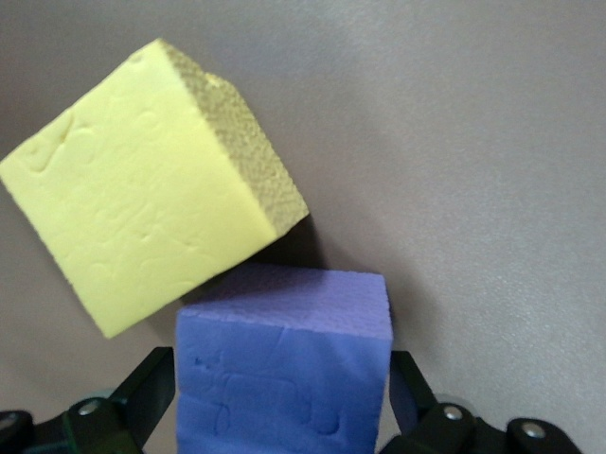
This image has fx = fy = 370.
From the camera's view, the yellow block at pixel column 154, row 184 is on which side of the purple block at pixel column 285, row 347: right or left? -> left
If I put my fingers on the right side of the purple block at pixel column 285, row 347, from the camera's view, are they between the purple block at pixel column 285, row 347 and the yellow block at pixel column 154, row 184? -> no
